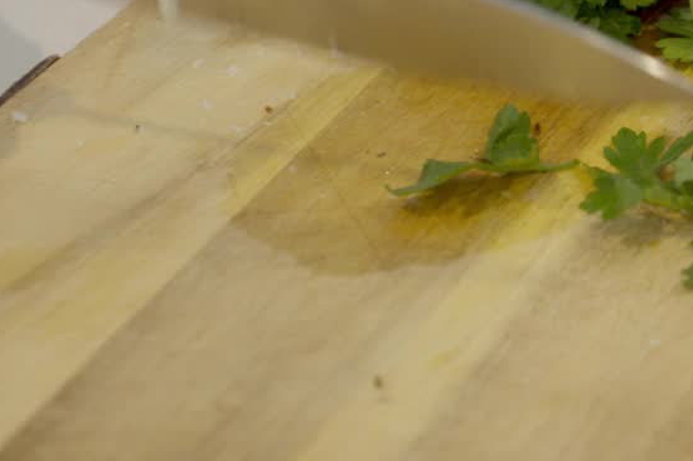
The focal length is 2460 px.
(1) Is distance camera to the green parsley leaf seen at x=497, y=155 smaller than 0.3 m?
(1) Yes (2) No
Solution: 2
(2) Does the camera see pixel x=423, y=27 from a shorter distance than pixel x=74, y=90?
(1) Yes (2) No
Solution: 1
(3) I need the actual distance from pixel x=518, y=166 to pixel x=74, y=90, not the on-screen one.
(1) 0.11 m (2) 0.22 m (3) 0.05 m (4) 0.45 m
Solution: 1
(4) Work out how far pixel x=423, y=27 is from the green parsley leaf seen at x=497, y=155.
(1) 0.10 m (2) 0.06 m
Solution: 2
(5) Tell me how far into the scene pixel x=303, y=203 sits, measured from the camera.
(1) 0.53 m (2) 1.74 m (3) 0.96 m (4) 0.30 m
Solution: 1
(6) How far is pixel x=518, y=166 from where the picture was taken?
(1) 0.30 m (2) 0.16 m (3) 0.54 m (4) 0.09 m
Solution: 3
